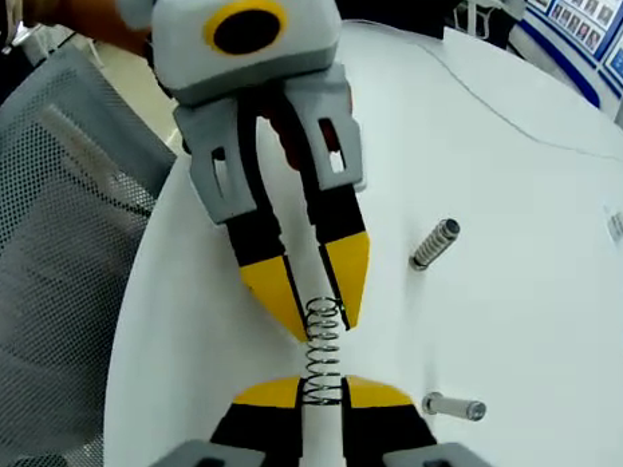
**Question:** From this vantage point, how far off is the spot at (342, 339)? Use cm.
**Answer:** Roughly 17.8 centimetres.

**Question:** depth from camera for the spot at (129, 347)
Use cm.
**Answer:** I'd say 16.5 centimetres.

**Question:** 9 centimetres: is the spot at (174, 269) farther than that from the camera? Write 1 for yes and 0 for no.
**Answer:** 1

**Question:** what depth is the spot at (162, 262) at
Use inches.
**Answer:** 7.7 inches.

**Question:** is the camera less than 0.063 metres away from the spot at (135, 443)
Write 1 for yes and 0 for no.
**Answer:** 0

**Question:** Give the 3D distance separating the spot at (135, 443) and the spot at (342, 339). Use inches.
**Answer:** 6.9 inches

